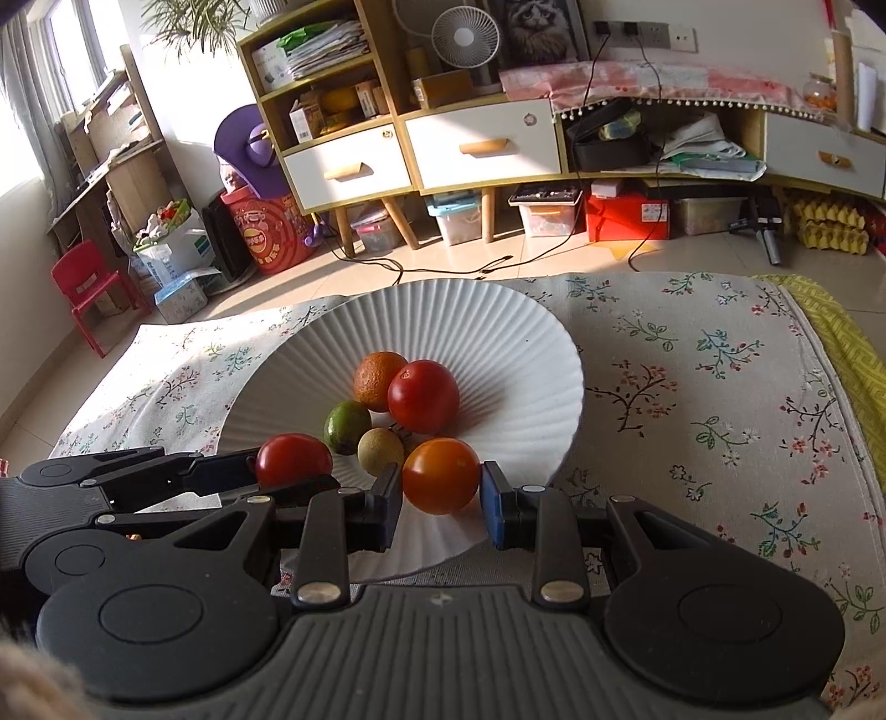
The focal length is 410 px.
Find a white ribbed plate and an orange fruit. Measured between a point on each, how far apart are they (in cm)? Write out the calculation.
White ribbed plate: at (512, 358), depth ≈ 23.1 cm
Orange fruit: at (376, 368), depth ≈ 23.8 cm
Gap across the image ≈ 7.8 cm
Depth gap = 23.8 - 23.1 = 0.7 cm
Distance = sqrt(gap across the image^2 + depth gap^2) = sqrt(7.8^2 + 0.7^2) = 7.8 cm
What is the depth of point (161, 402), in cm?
34.0
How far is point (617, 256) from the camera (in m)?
0.923
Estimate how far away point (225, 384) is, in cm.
33.6
